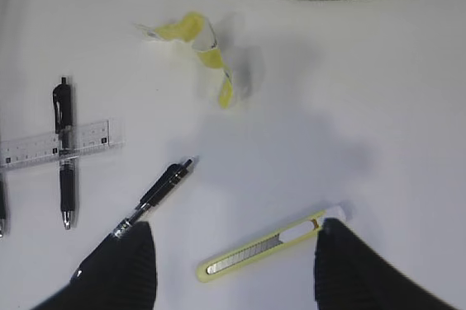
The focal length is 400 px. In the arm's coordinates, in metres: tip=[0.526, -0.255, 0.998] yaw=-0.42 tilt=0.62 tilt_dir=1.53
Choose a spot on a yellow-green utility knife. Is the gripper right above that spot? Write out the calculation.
Yellow-green utility knife: pixel (301, 230)
Where the gripper would land: (294, 212)
Error right in the picture: about 0.007 m
Error up in the picture: about -0.012 m
Picture right, in the arm's axes = (cos(yaw), sin(yaw)) = (cos(-0.42), sin(-0.42)) = (0.913, -0.408)
Picture up, in the arm's axes = (-sin(yaw), cos(yaw)) = (0.408, 0.913)
Move = error right * picture right + error up * picture up = 0.007 * (0.913, -0.408) + (-0.012) * (0.408, 0.913) = (0.001, -0.014) m
New position = tip + move = (0.526, -0.255) + (0.001, -0.014) = (0.527, -0.269) m
Distance to move = sqrt(0.001^2 + (-0.014)^2) = 0.014 m
Lined up (within 0.02 m)? 0.014 < 0.02, so yes
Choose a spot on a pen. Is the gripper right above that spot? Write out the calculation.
Pen: pixel (63, 106)
Where the gripper would land: (294, 212)
Error right in the picture: about -0.218 m
Error up in the picture: about 0.102 m
Picture right, in the arm's axes = (cos(yaw), sin(yaw)) = (cos(-0.42), sin(-0.42)) = (0.913, -0.408)
Picture up, in the arm's axes = (-sin(yaw), cos(yaw)) = (0.408, 0.913)
Move = error right * picture right + error up * picture up = -0.218 * (0.913, -0.408) + 0.102 * (0.408, 0.913) = (-0.157, 0.182) m
New position = tip + move = (0.526, -0.255) + (-0.157, 0.182) = (0.369, -0.073) m
Distance to move = sqrt((-0.157)^2 + 0.182^2) = 0.240 m
Lined up (within 0.02 m)? 0.240 >= 0.02, so no
